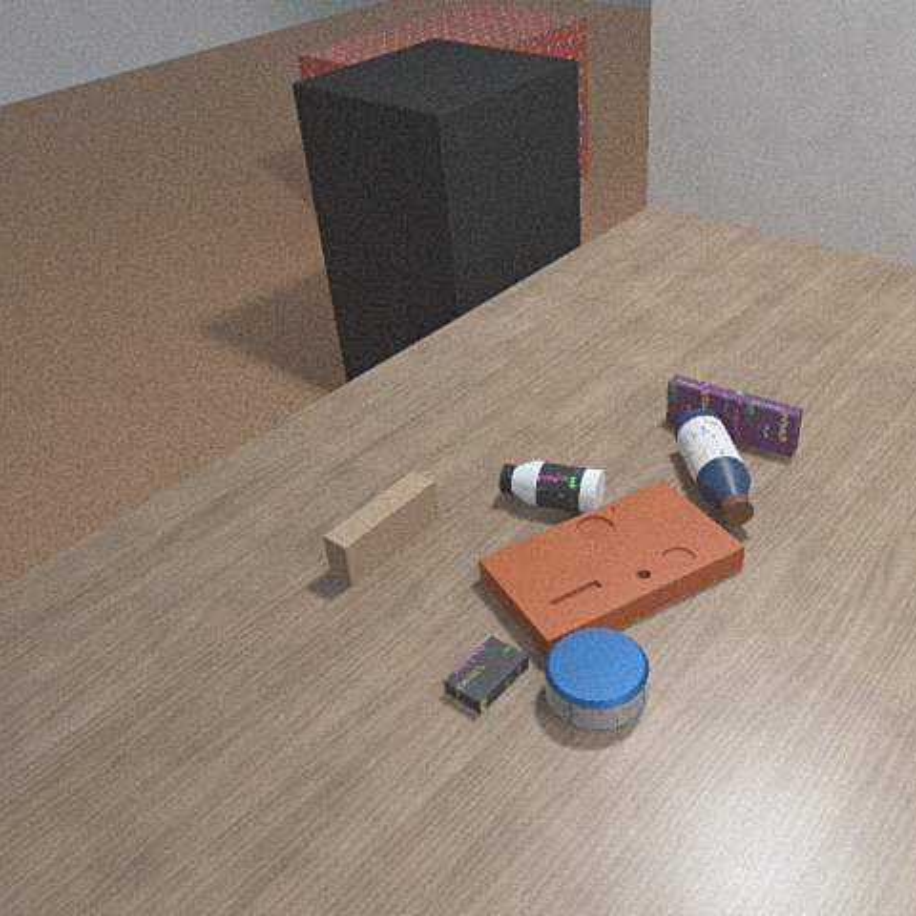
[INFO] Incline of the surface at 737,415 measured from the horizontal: 90 degrees
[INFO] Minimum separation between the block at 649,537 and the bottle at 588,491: 0.6 centimetres
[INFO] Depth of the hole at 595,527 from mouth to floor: 0.4 centimetres
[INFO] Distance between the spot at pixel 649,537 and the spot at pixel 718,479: 9.7 centimetres
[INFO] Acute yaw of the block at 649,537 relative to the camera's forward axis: 66 degrees
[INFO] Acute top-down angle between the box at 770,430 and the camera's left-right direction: 35 degrees
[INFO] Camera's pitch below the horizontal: 36 degrees
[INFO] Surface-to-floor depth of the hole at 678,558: 0.3 centimetres
